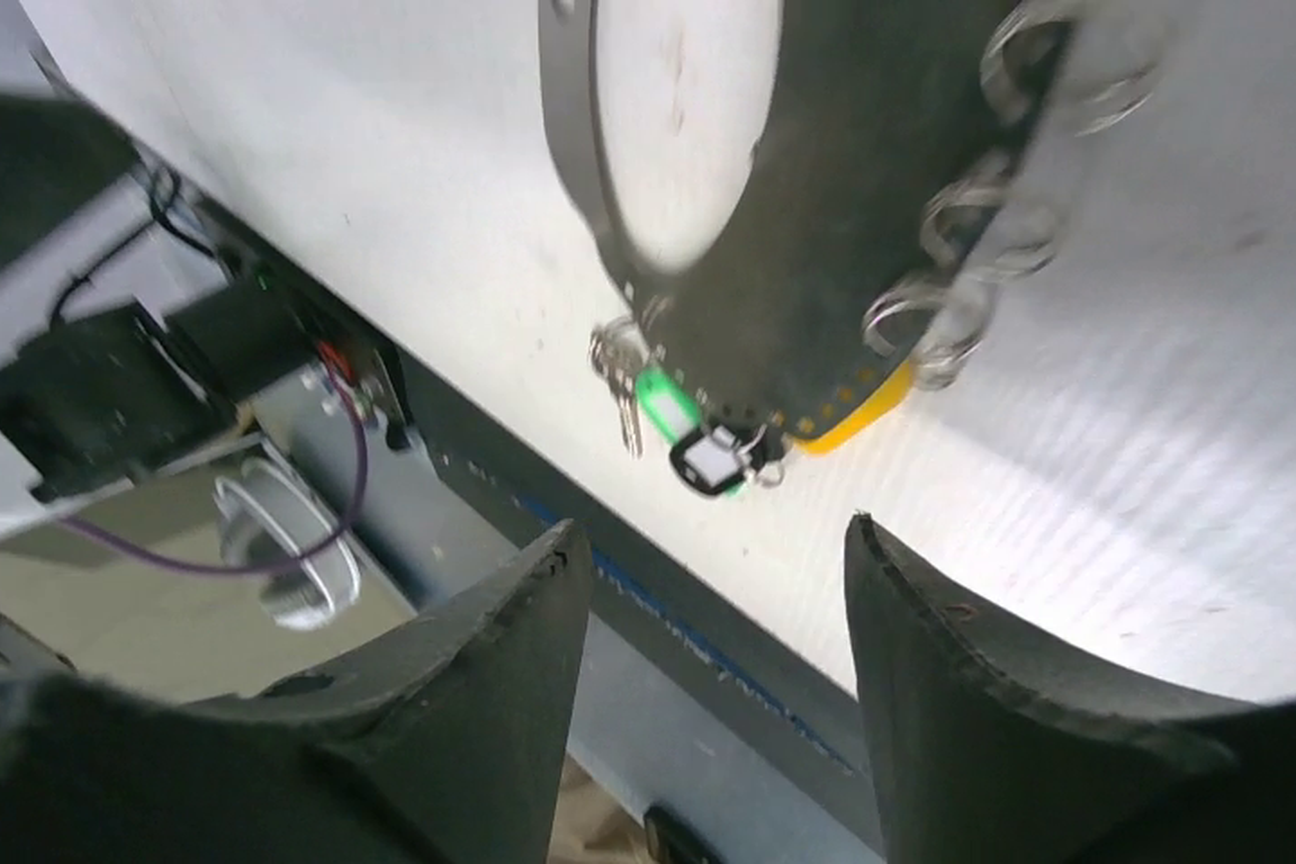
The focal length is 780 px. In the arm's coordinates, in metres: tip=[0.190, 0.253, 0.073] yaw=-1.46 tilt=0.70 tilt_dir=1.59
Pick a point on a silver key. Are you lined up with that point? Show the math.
Silver key: pixel (618, 359)
Going straight down, the gripper lands at: (871, 383)
Gap right in the image ~ -0.092 m
Gap up in the image ~ -0.046 m, ignoring height (the point only appears above the landing spot because of the viewpoint)
Image right, in the arm's axes = (cos(yaw), sin(yaw)) = (cos(-1.46), sin(-1.46)) = (0.111, -0.994)
Image up, in the arm's axes = (-sin(yaw), cos(yaw)) = (0.994, 0.111)
Move = gap right * image right + gap up * image up = -0.092 * (0.111, -0.994) + (-0.046) * (0.994, 0.111) = (-0.056, 0.086) m
Target = tip + move = (0.190, 0.253) + (-0.056, 0.086) = (0.134, 0.339) m
Distance to move = sqrt((-0.056)**2 + 0.086**2) = 0.103 m
Lined up (within 0.02 m)? 0.103 >= 0.02, so no
